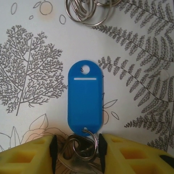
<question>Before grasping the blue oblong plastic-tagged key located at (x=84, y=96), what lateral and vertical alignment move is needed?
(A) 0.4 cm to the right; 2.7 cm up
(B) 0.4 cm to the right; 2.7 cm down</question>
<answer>A</answer>
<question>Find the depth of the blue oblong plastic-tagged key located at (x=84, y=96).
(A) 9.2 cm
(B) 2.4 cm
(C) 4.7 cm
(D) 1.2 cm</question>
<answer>A</answer>
